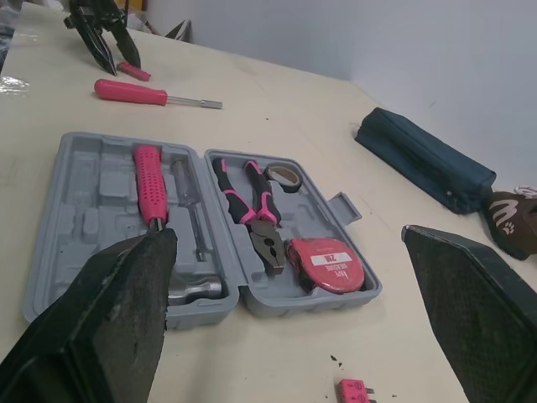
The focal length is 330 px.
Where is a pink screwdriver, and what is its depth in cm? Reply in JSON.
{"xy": [106, 88], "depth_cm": 40.4}
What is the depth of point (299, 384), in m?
0.213
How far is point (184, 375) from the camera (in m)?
0.194
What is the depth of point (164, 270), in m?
0.089
